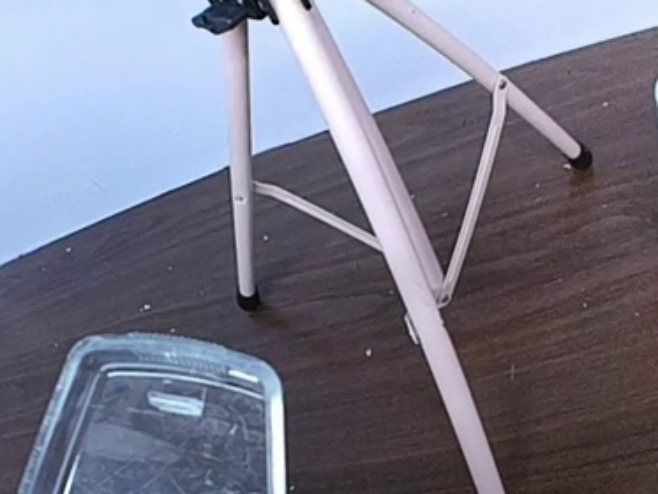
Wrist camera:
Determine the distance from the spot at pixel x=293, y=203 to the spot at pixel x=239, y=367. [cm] About 29.1 cm.
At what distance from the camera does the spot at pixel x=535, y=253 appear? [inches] About 16.9 in.
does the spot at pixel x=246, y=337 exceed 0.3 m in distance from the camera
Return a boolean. true
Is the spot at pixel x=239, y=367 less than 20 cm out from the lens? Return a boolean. true
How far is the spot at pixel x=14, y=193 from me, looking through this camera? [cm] Depth: 70.6 cm.
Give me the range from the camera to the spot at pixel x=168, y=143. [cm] Somewhere near 66.2 cm.
